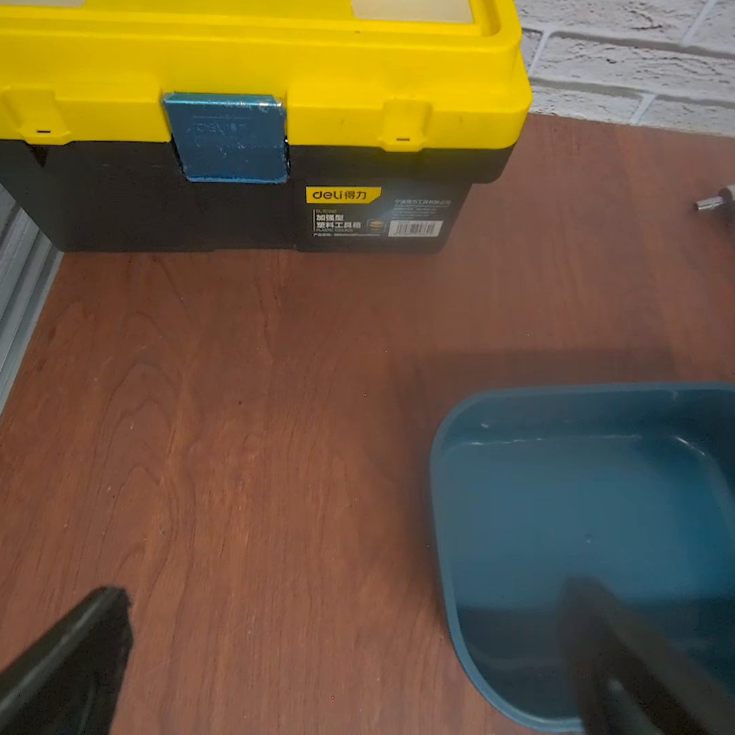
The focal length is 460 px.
For alignment with the toolbox seen at (206, 81), how should the TCP move sideways and vertically in the tool frame in centimeters? Answer in JSON. Use signs: + is left and down.
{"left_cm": 8.0, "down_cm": -9.1}
How much farther forward along the approach axis is the toolbox seen at (206, 81) than the fingertips in centimeters? Answer in JSON.
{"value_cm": 22.6}
